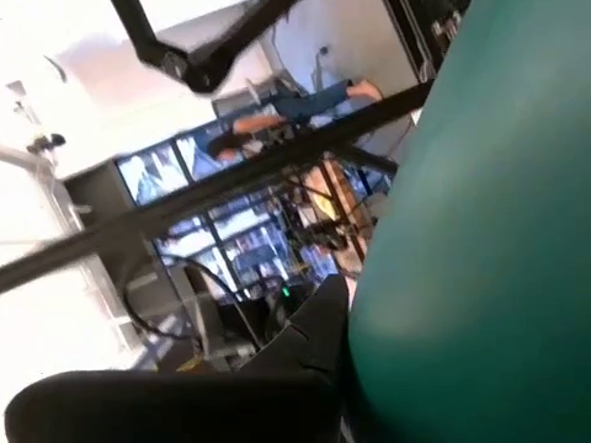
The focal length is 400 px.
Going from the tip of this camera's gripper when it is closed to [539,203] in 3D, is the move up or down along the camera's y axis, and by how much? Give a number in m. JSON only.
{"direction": "up", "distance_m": 0.022}

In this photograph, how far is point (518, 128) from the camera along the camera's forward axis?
5.0 cm

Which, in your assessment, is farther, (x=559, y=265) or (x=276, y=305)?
(x=276, y=305)

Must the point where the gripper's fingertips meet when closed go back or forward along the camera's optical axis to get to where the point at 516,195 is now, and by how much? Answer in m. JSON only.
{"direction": "back", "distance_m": 0.059}

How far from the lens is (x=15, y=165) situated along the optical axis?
3.106 metres

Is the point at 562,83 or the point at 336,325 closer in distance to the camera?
the point at 562,83

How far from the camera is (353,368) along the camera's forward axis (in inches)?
2.68

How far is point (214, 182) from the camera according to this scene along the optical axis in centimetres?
57.8

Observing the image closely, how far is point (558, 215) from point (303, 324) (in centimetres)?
4.6

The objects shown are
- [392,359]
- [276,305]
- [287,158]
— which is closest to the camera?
[392,359]

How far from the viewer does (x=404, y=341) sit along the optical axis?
0.059 metres

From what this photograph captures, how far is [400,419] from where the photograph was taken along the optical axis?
6.1 cm

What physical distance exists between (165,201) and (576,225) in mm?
554

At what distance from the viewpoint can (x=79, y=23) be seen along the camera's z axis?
2895mm

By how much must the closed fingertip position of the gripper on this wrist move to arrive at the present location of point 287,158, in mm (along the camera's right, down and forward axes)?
(-29, -114, 488)

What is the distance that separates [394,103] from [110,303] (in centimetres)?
321.5

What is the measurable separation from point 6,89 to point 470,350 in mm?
3668

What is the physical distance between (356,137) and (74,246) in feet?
1.361

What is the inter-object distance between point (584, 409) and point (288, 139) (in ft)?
1.929

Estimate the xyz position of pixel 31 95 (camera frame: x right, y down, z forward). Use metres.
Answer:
(-1.897, -0.909, 2.989)

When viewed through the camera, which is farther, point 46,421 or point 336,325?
point 336,325

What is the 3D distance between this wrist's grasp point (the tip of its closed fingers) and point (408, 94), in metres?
0.583

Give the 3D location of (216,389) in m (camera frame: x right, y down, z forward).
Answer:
(-0.007, 0.015, 0.035)

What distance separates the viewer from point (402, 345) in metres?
0.059

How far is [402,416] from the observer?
0.198 feet

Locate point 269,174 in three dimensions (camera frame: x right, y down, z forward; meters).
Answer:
(-0.038, -0.070, 0.593)

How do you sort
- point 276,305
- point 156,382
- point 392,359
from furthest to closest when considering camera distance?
point 276,305
point 392,359
point 156,382
